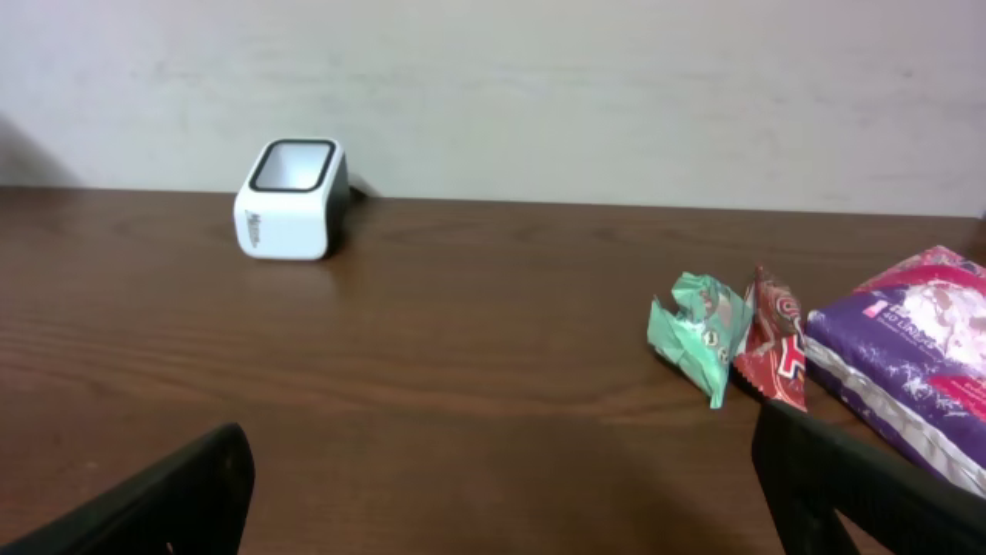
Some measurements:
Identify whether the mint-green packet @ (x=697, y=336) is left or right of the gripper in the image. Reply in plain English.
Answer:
The mint-green packet @ (x=697, y=336)? right.
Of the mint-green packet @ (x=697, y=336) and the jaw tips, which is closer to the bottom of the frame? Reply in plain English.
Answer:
The jaw tips are closer to the bottom edge than the mint-green packet @ (x=697, y=336).
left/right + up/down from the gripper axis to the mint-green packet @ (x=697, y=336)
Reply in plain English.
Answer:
You'd move 13.5cm right and 10.0cm down.
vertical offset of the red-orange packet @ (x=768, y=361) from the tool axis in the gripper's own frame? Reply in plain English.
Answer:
The gripper should go 10.8cm down.
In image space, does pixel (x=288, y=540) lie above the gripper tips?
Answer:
No.
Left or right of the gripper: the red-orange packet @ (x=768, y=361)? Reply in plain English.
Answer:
The answer is right.
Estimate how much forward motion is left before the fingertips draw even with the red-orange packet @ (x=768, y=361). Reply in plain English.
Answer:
Estimated 19.1cm.
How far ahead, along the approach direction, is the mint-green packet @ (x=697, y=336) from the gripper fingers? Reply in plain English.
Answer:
Estimated 20.9cm.
